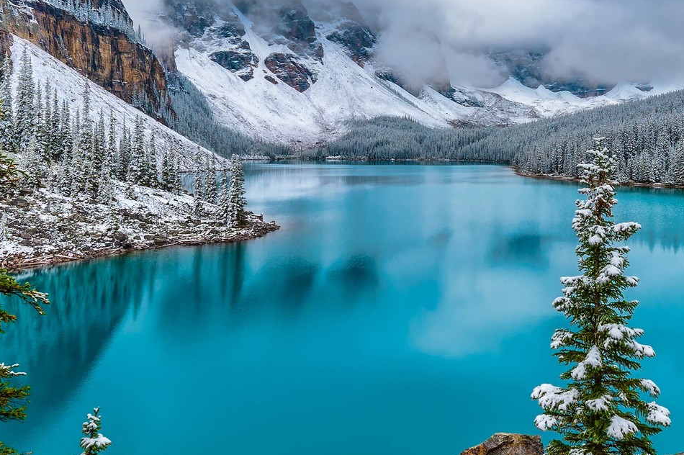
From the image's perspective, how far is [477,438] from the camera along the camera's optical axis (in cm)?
2125

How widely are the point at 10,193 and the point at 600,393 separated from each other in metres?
56.1

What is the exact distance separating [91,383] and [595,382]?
24.1 meters

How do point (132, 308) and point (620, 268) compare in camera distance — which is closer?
point (620, 268)

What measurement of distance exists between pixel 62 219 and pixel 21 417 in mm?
50324

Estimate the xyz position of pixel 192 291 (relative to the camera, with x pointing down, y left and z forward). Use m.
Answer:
(4.40, 11.35, 42.11)

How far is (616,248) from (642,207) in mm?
71224

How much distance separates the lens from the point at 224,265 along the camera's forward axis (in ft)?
162

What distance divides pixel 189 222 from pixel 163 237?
18.9 feet

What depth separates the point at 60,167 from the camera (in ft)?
202

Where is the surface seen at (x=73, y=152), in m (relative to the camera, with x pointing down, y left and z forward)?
(-9.39, 31.05, 62.01)

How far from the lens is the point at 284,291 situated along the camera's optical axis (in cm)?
4207

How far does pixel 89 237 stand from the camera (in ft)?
171

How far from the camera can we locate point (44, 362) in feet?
96.7

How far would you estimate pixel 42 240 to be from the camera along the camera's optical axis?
49082 mm

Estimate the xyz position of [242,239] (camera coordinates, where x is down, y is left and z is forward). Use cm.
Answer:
(61, 1066, 5872)

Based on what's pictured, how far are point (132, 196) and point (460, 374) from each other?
5140cm

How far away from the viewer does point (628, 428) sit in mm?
10416

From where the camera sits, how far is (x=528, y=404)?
23547mm
